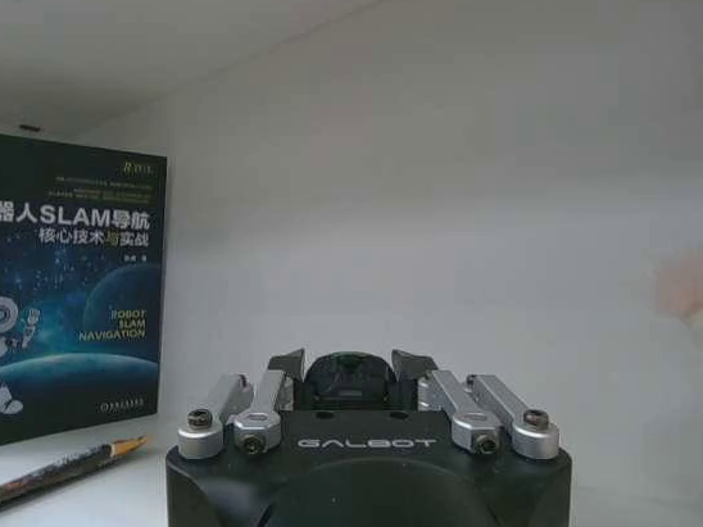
Camera-wise, the surface at 480,216 or the surface at 234,212, which is closer? -> Looks like the surface at 480,216.
Camera-wise, the surface at 267,87 or the surface at 689,277, which is closer? -> Looks like the surface at 689,277.
Camera-wise, the surface at 535,172 or the surface at 172,236, which is closer? -> Looks like the surface at 535,172.
does the surface at 114,157 sit further than 80 centimetres away from the lens -> No.
Quick check: how far is the surface at 480,216 from the surface at 234,212 in cm? -> approx 22.2 centimetres
